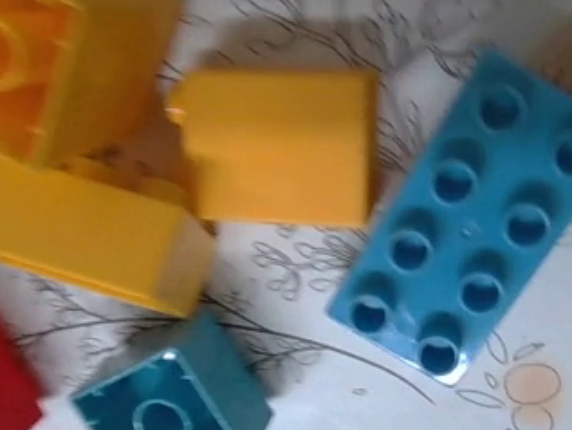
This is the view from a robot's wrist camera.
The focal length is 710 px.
**Suppose the long blue brick at (480, 237) leans over sideways onto the small blue brick at (170, 427). Which side of the long blue brick at (480, 237) should be propped, right or left, camera's view?**
left

**If the image were displayed upside down on a monitor, which of the small blue brick at (170, 427) or the long blue brick at (480, 237) would a viewer see further up the screen?**
the small blue brick

**If the image is turned a quarter turn clockwise, does the small blue brick at (170, 427) end up higher or lower than the long blue brick at (480, 237)?**
higher

